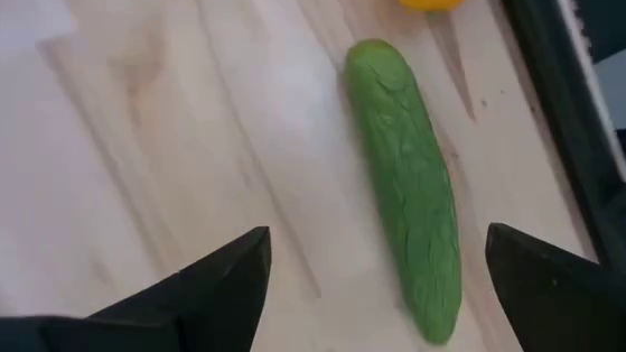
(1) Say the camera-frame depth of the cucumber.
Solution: about 7.2 inches
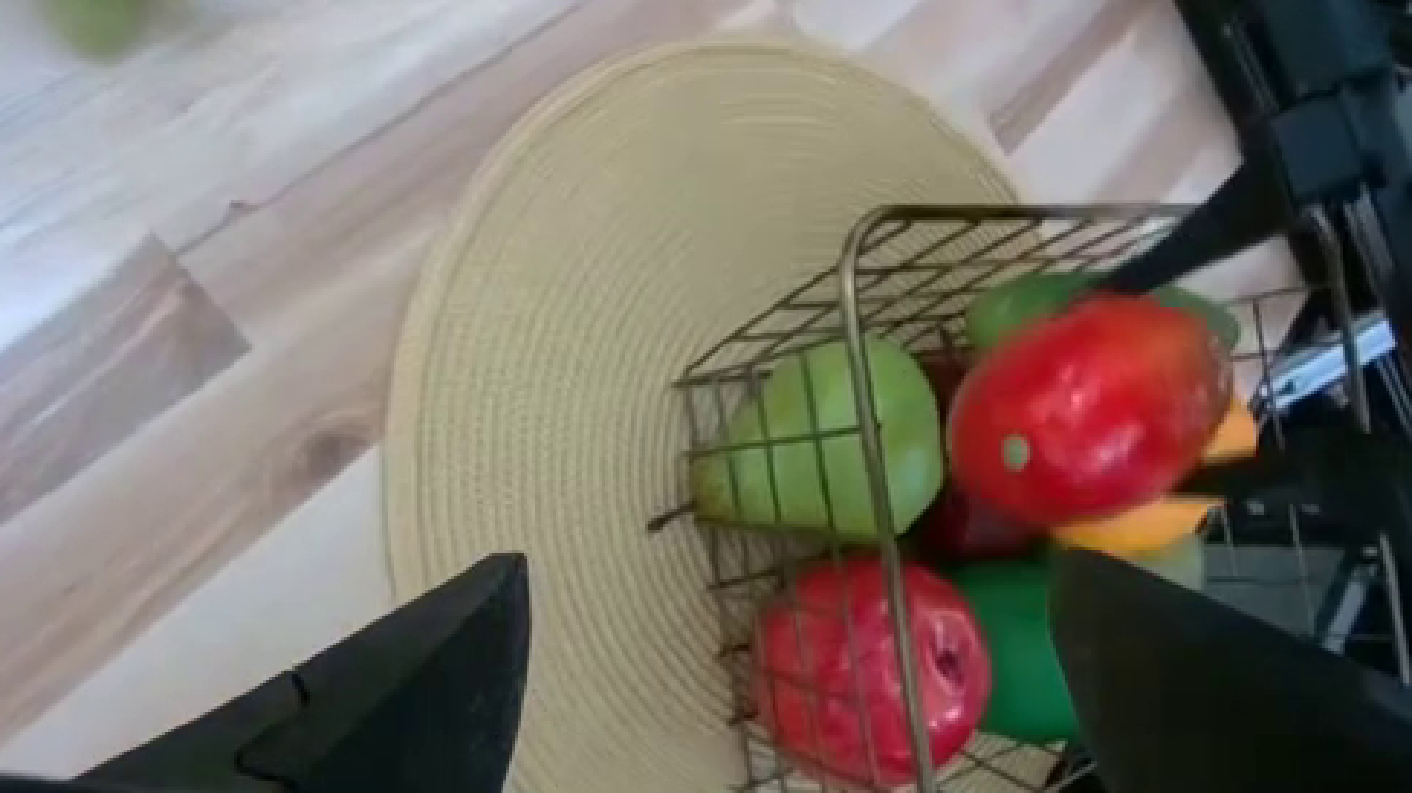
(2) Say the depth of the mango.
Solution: about 9.3 inches
